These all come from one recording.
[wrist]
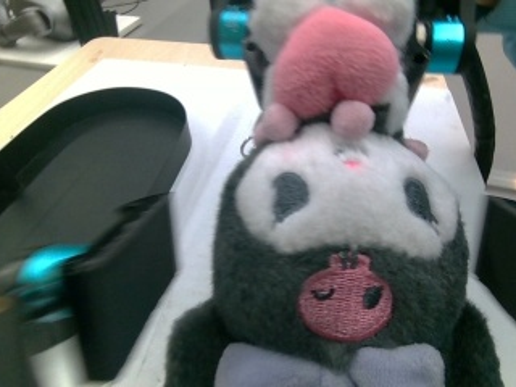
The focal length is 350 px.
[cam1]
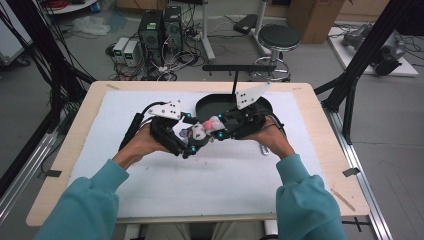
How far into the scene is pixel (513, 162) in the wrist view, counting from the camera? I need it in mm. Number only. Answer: 1035
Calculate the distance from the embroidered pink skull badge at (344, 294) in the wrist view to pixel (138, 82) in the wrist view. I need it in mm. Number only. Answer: 485
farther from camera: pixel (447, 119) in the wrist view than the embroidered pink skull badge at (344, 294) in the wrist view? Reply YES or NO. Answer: YES
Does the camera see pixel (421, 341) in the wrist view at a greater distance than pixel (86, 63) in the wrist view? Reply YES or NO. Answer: NO
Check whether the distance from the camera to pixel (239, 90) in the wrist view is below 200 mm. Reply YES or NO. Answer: NO
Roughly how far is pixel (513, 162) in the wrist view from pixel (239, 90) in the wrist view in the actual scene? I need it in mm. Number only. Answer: 1013
